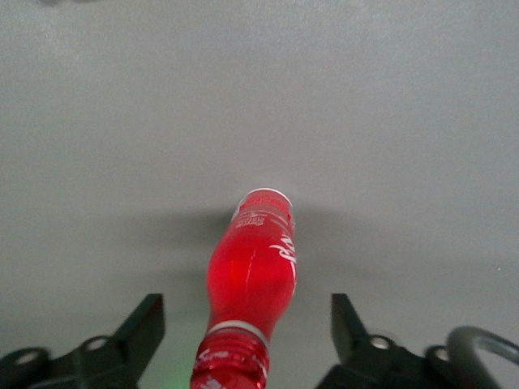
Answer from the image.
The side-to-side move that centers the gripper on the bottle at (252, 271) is 0.5 cm to the right.
